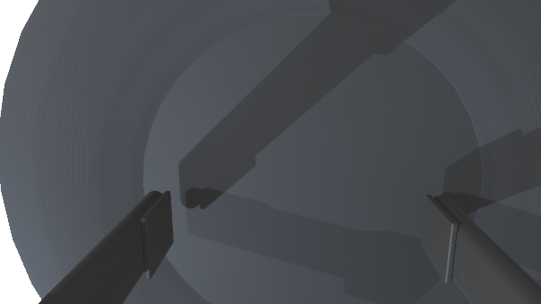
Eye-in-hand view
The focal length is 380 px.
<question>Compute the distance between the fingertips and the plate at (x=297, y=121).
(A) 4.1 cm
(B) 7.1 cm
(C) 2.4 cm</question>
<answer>A</answer>
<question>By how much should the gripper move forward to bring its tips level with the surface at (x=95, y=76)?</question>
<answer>0.5 cm</answer>
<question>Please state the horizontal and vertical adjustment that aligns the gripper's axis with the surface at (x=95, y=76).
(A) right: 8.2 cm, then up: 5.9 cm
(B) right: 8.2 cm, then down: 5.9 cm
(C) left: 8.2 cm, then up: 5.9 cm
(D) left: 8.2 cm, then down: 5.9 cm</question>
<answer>C</answer>
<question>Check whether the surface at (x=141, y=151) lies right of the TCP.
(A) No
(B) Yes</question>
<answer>A</answer>
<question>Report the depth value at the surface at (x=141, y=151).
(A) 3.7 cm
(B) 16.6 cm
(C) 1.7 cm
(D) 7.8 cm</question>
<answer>B</answer>
